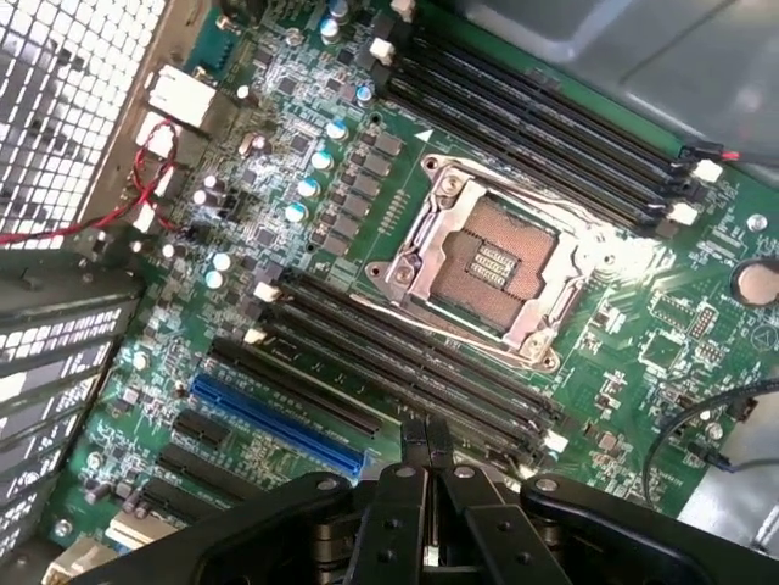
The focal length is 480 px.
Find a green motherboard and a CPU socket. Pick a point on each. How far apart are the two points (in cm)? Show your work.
Green motherboard: at (659, 335), depth ≈ 22.6 cm
CPU socket: at (496, 258), depth ≈ 22.4 cm
Difference across the image ≈ 8.6 cm
Depth difference = 22.6 − 22.4 = 0.2 cm
Distance = √(difference across the image² + depth difference²) = √(8.6² + 0.2²) = 8.6 cm
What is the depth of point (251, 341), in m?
0.21
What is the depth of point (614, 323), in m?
0.23
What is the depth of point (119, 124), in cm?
18.9
